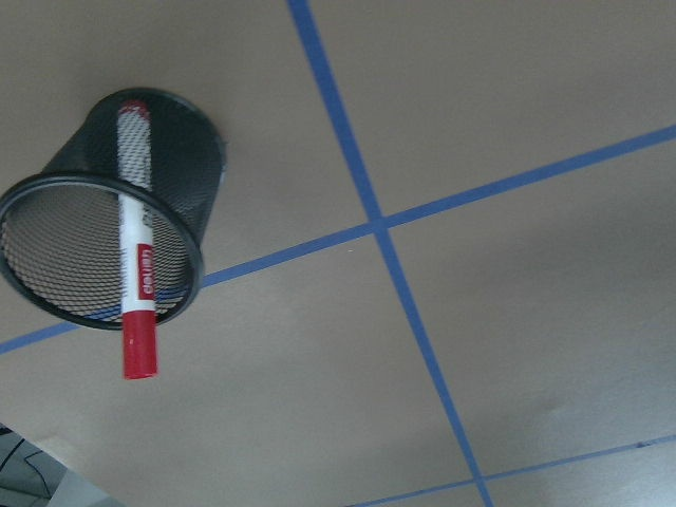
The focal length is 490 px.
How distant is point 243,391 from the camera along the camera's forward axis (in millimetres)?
454

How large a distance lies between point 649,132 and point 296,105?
215 millimetres

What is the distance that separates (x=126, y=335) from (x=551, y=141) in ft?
0.87

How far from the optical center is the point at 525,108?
286 millimetres

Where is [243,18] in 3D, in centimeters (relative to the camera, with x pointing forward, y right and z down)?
(25.0, -4.8, -12.1)

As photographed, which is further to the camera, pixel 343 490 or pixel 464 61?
pixel 343 490

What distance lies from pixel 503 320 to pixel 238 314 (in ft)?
0.71

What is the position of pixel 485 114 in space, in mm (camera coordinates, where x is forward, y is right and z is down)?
(288, 86, -83)

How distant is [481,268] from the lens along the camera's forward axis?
1.200 ft

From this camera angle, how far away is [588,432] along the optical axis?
521mm

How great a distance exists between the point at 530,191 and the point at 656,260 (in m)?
0.13

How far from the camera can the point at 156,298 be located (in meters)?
0.25

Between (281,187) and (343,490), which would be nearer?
(281,187)

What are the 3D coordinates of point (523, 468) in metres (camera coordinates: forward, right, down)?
(0.568, 0.215, 0.247)

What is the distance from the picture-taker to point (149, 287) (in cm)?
24.2

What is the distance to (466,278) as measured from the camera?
1.219ft

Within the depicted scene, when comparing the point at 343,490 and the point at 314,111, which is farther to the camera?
the point at 343,490

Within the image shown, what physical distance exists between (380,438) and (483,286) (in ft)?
0.74

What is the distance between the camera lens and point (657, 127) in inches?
11.67

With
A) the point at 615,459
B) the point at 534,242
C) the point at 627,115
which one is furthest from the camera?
the point at 615,459

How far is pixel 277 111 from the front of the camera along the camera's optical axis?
0.28m

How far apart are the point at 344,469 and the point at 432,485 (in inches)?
4.55

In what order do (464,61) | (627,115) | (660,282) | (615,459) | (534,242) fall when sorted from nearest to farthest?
(464,61) < (627,115) < (534,242) < (660,282) < (615,459)
